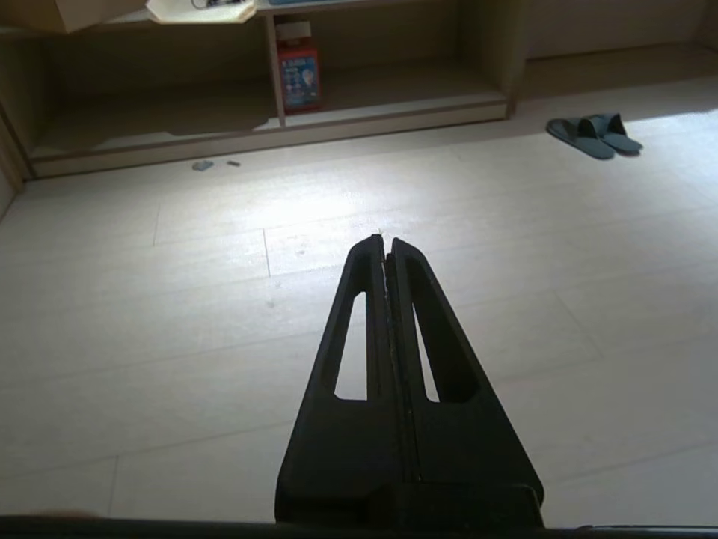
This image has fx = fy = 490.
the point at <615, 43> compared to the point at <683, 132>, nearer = point at <683, 132>
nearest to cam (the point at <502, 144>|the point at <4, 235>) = point at <4, 235>
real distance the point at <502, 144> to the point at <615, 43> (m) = 1.11
